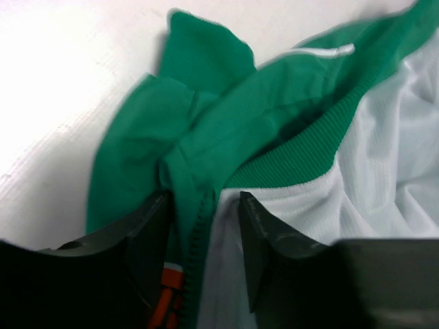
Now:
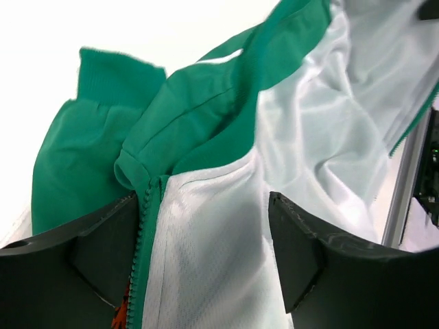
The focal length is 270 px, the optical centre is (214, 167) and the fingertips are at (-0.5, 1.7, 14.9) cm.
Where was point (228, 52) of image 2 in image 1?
[335, 44]
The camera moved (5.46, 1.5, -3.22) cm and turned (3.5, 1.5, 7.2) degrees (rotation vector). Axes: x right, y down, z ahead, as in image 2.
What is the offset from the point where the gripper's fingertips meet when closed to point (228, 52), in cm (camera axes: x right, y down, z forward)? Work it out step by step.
In image 1: (335, 44)
Lens distortion: small
Without the rotation = (335, 44) rotated by (-3.5, -1.5, -7.2) degrees = (309, 51)
Parallax in x = 309 - 228 = 81 px
Pixels from centre = 309 - 214 = 95 px
Depth = (focal length · move right - pixels from centre · move ahead) / parallax = (270 · 5.46 - 95 · (-3.22)) / 81 = (1474.2 - (-305.9)) / 81 = 1780.1 / 81 = 22.0 cm
Right of the camera = (x - centre x) · depth / focal length = (228 - 214) · 22.0 / 270 = 1.1 cm
Down from the camera = (y - centre y) · depth / focal length = (52 - 167) · 22.0 / 270 = -9.4 cm
Offset = (right, down, depth) - fingertips = (1.1, -9.4, 22.0) - (-0.5, 1.7, 14.9) = (1.6, -11.1, 7.1) cm
Is that point where the fingertips would close? no
